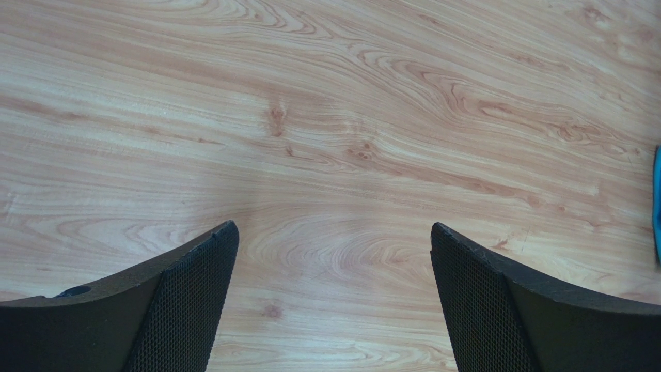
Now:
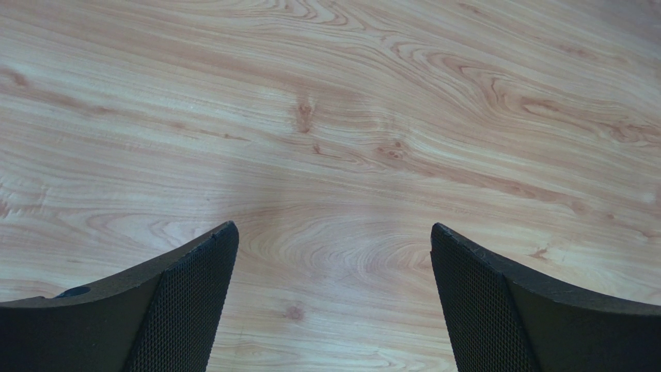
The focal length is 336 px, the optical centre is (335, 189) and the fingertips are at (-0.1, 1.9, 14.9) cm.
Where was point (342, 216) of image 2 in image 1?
[316, 216]
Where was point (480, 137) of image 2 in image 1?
[443, 137]
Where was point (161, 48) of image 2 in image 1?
[133, 55]
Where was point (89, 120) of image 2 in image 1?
[58, 126]
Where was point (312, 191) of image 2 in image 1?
[286, 192]
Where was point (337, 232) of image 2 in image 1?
[312, 231]
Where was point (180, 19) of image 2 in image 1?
[151, 26]
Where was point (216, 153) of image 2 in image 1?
[190, 157]
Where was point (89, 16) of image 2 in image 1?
[56, 23]
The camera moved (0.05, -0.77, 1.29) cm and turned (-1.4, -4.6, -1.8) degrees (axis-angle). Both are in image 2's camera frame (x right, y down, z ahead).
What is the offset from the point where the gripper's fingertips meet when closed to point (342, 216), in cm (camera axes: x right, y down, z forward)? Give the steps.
Match in image 1: (316, 216)
Lens distortion: small
With the camera's turn undone = (316, 216) rotated by (1.4, 4.6, 1.8) degrees = (342, 208)
Parallax in y = 208 - 216 = -8 px, too small to triangulate
Depth ~ 29.8 cm
Right of the camera = (x - centre x) * depth / focal length = (342 - 335) * 29.8 / 336 = 0.6 cm
Down from the camera = (y - centre y) * depth / focal length = (216 - 189) * 29.8 / 336 = 2.4 cm
Offset = (right, down, depth) - fingertips = (0.6, 2.4, 29.8) - (-0.1, 1.9, 14.9) = (0.7, 0.5, 14.9) cm
Between the fingers? no
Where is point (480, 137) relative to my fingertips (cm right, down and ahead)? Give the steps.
Match in image 1: (443, 137)
Lens distortion: small
With the camera's turn undone = (443, 137) rotated by (1.4, 4.6, 1.8) degrees = (476, 131)
Parallax in y = 131 - 137 = -6 px, too small to triangulate
Depth ~ 34.2 cm
Right of the camera = (x - centre x) * depth / focal length = (480 - 335) * 34.2 / 336 = 14.8 cm
Down from the camera = (y - centre y) * depth / focal length = (137 - 189) * 34.2 / 336 = -5.3 cm
Offset = (right, down, depth) - fingertips = (14.8, -5.3, 34.2) - (-0.1, 1.9, 14.9) = (14.9, -7.2, 19.3) cm
Between the fingers? no
